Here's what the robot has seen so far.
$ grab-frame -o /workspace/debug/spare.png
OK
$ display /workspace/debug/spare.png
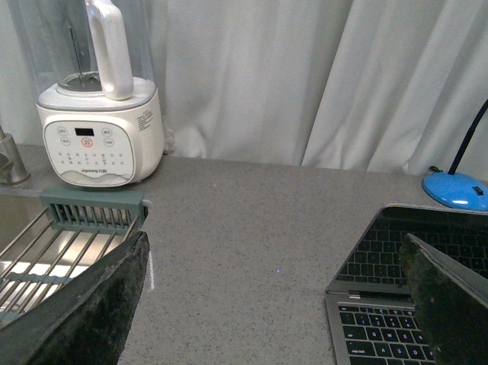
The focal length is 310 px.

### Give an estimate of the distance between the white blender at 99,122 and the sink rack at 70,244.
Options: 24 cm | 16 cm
24 cm

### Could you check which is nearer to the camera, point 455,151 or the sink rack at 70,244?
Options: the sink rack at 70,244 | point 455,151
the sink rack at 70,244

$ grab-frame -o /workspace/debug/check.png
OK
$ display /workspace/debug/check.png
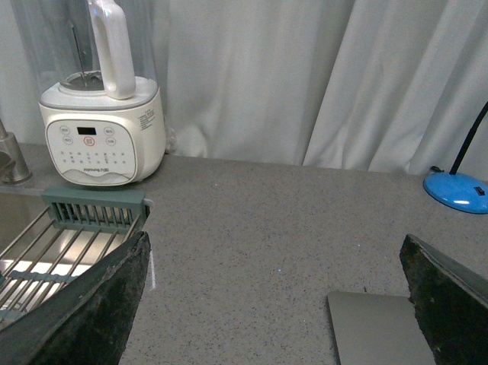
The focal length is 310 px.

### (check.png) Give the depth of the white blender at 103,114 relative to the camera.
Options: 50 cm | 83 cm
50 cm

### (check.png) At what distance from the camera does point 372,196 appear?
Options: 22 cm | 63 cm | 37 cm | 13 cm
63 cm

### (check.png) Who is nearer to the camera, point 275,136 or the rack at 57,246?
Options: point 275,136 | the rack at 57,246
the rack at 57,246

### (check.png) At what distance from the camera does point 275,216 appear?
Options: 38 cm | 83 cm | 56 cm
56 cm

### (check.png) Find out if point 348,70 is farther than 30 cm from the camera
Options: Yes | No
Yes

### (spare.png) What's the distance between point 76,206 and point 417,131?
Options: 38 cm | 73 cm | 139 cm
73 cm

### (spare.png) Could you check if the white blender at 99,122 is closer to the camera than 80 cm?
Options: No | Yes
Yes

